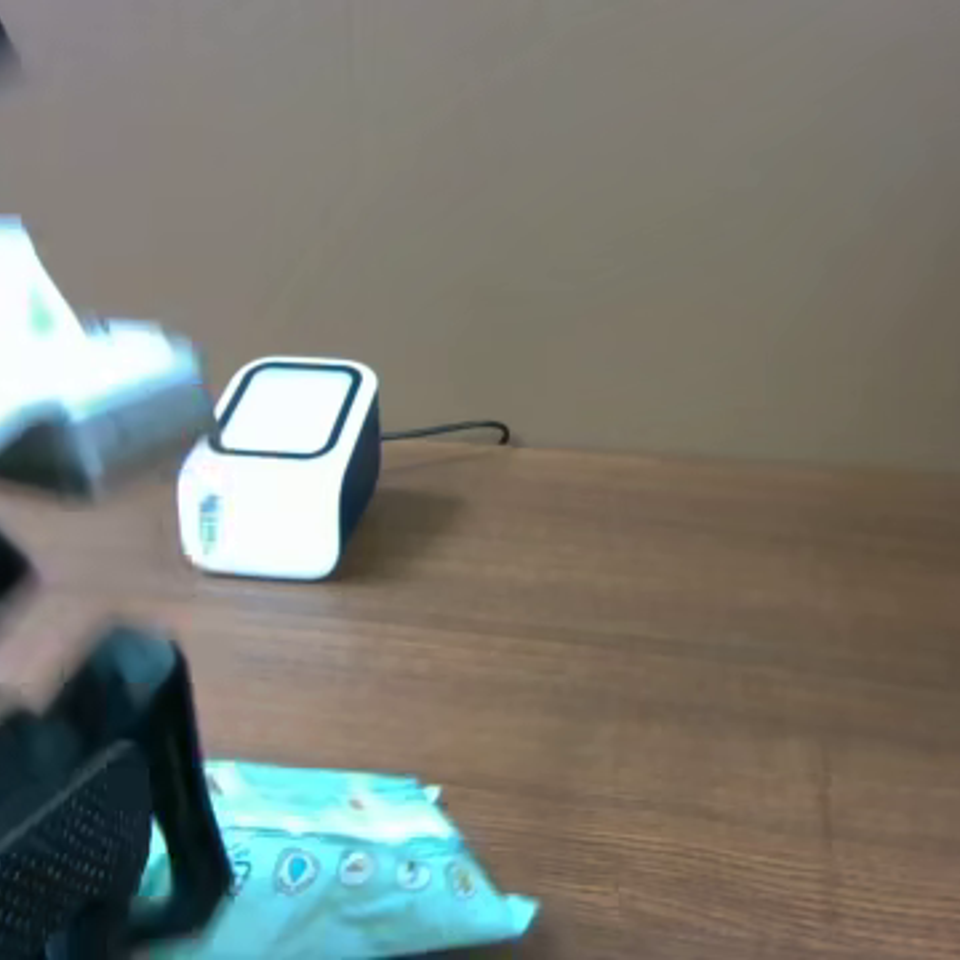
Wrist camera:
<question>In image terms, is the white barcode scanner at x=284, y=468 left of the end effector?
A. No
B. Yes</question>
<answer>B</answer>
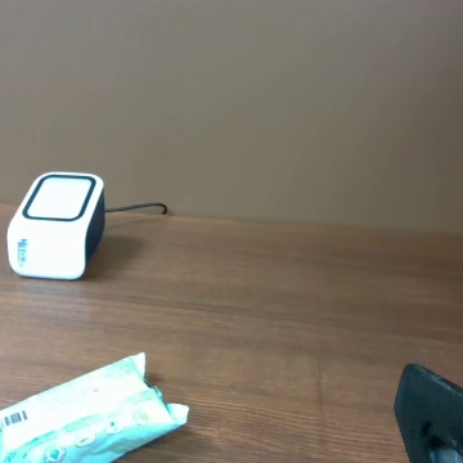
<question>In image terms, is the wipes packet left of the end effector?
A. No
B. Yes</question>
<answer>B</answer>
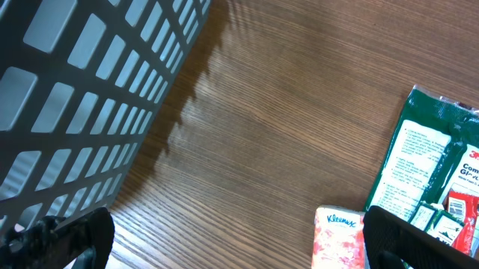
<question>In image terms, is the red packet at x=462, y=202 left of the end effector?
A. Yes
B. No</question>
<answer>B</answer>
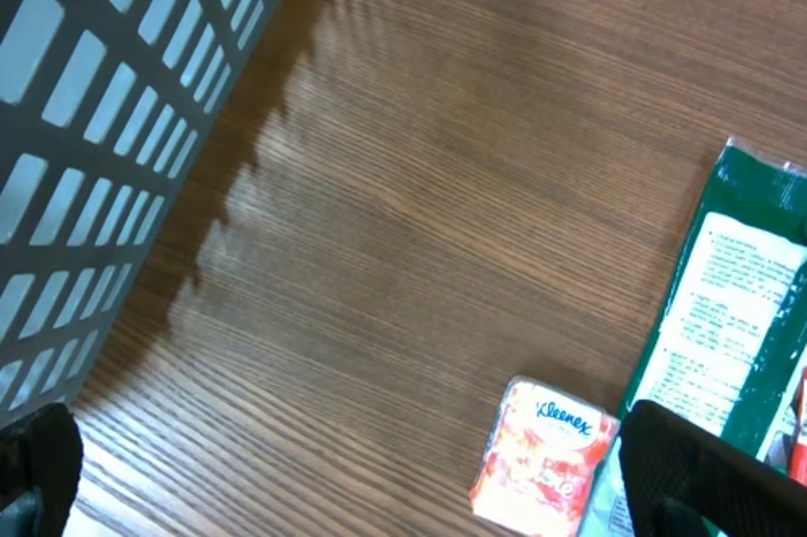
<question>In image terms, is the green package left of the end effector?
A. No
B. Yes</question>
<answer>A</answer>
